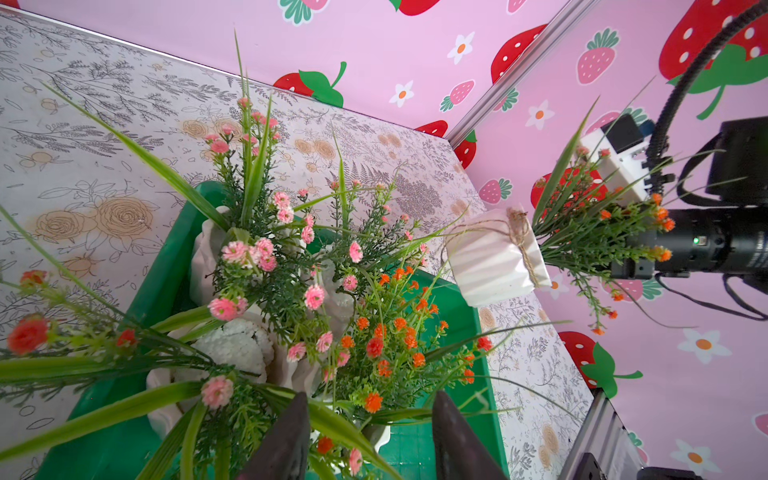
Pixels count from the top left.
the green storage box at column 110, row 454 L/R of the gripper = left
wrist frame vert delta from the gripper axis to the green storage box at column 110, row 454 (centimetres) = down 11.0
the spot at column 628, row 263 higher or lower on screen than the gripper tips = higher
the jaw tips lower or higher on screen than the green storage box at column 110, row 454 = higher
